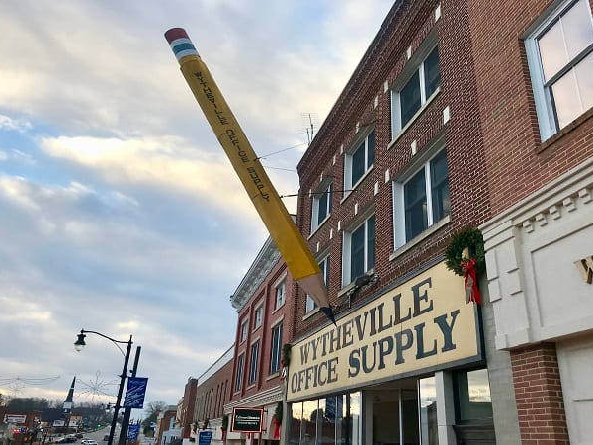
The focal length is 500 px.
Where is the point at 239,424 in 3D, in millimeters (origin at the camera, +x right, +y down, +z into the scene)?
(-2229, 7935, 19824)

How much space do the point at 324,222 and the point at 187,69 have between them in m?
7.79

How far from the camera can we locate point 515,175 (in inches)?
310

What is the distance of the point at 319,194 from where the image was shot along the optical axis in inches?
757

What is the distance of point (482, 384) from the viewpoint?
320 inches

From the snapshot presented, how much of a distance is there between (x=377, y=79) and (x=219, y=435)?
81.9 ft

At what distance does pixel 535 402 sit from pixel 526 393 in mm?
192

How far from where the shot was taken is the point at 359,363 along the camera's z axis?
40.0ft

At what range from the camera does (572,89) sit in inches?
292

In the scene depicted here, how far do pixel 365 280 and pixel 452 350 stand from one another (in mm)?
4313

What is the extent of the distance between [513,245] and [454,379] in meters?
2.83

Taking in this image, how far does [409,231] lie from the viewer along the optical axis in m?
12.0

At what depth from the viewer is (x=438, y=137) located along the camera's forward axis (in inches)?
437

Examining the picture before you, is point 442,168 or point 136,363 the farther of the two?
point 136,363

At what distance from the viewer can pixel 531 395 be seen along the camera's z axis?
6.78m

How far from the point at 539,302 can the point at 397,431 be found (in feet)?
19.3

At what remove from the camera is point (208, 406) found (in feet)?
139

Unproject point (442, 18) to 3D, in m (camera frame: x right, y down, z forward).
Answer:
(3.49, -4.88, 12.02)

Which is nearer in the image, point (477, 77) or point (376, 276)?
point (477, 77)

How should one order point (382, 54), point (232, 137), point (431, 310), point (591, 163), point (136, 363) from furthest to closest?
point (136, 363) > point (382, 54) > point (232, 137) > point (431, 310) > point (591, 163)

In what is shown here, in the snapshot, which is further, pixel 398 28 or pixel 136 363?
pixel 136 363

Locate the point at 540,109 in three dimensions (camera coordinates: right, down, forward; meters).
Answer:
(3.83, -1.78, 7.89)

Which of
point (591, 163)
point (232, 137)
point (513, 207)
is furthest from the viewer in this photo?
point (232, 137)
